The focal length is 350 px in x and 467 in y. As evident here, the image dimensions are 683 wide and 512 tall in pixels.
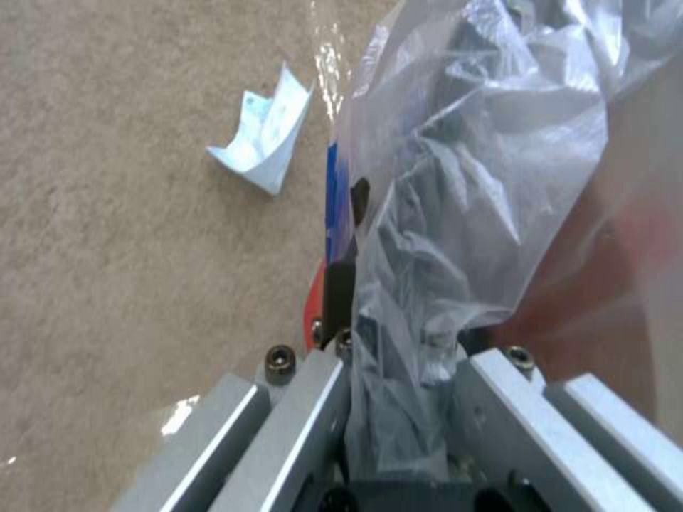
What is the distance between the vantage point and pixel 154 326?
1.078ft

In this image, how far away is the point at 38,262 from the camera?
0.319m

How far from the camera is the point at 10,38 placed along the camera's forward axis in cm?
35.7

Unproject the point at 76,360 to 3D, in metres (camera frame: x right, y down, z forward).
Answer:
(-0.240, 0.072, 0.309)

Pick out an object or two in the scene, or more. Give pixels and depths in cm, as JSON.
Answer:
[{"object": "pale paper scrap", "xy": [267, 135], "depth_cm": 36.2}]

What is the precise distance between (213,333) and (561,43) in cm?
32.7

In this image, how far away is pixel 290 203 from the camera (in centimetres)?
38.4

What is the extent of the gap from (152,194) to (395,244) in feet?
1.129

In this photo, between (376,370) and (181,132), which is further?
(181,132)

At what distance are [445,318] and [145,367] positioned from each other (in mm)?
319

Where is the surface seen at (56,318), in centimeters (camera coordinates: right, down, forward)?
(-26.1, 4.5, 31.2)

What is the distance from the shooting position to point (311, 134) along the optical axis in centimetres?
40.9

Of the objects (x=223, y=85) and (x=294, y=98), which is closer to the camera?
(x=294, y=98)

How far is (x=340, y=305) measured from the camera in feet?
0.373

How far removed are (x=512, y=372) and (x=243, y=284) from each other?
30.8 centimetres

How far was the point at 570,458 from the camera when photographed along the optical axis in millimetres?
63

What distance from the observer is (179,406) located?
31.9 cm
